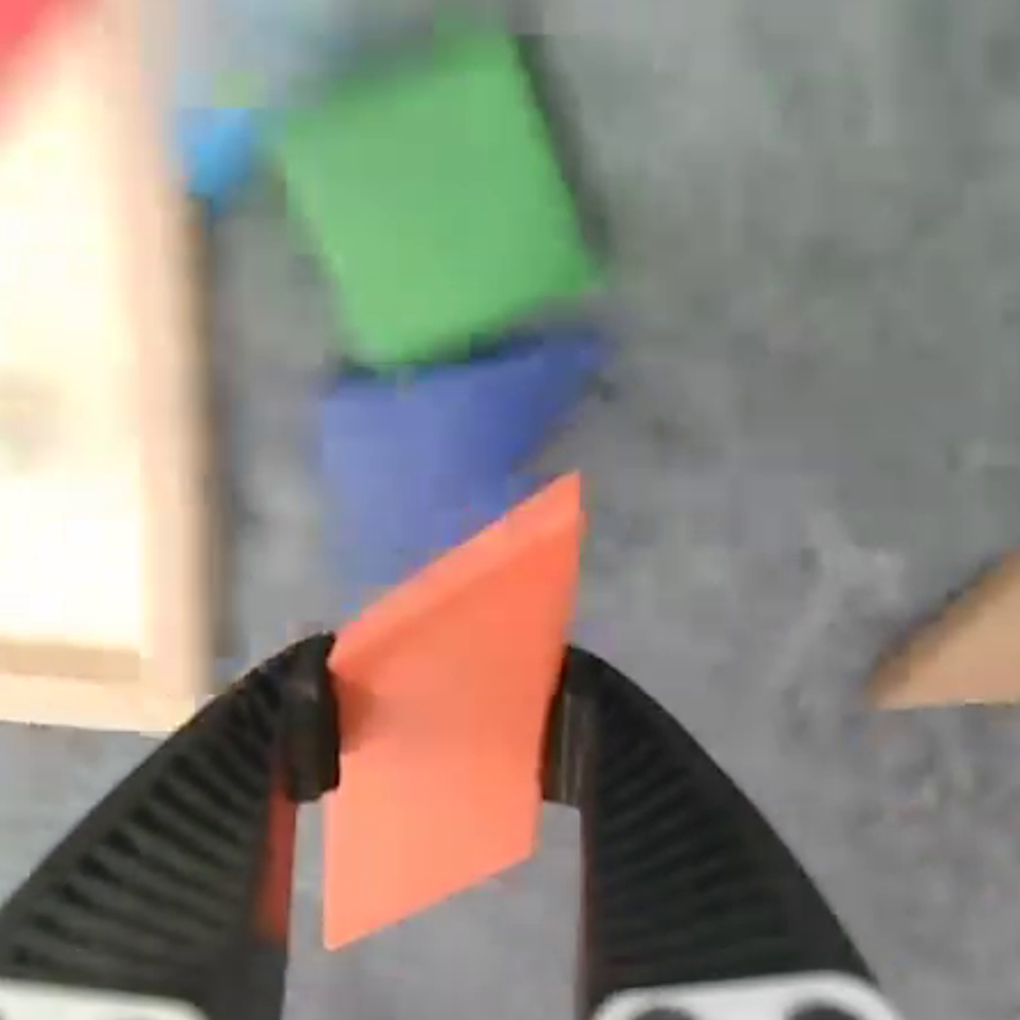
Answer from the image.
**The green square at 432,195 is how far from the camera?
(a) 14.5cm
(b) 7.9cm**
(a)

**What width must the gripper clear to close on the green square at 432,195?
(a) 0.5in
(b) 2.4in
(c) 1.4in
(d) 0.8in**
(c)

